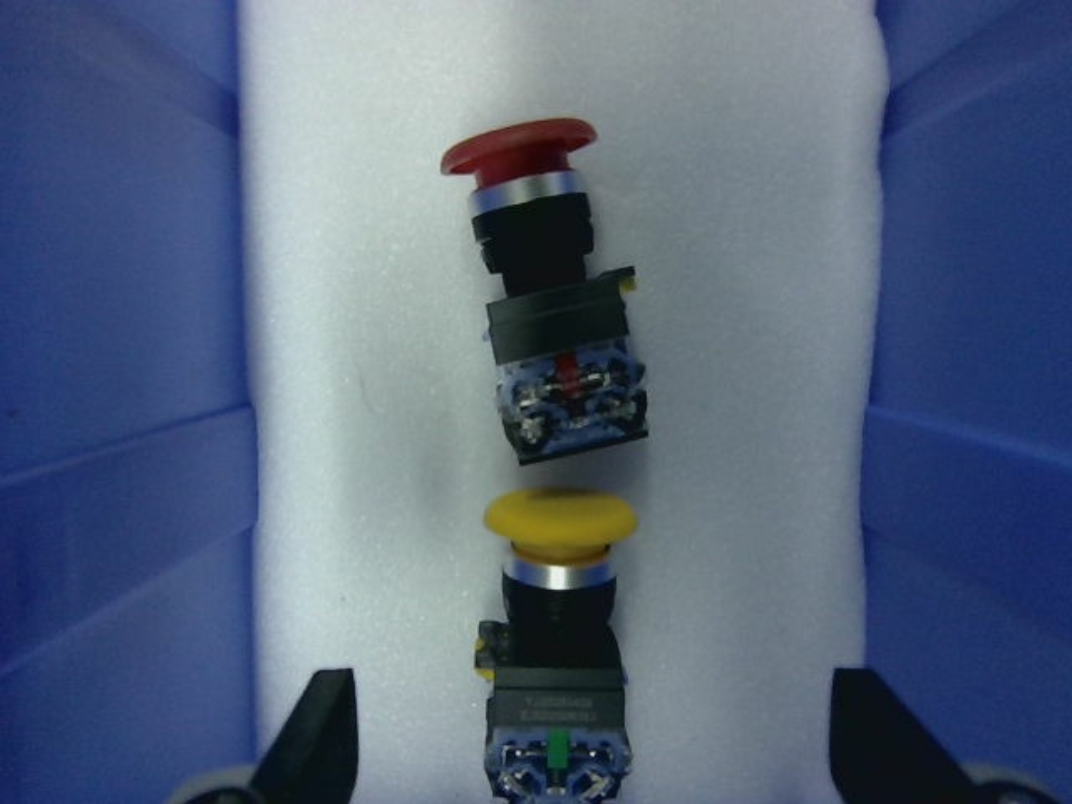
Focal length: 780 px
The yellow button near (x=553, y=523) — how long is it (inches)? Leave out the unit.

1.5

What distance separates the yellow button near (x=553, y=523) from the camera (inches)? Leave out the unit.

7.4

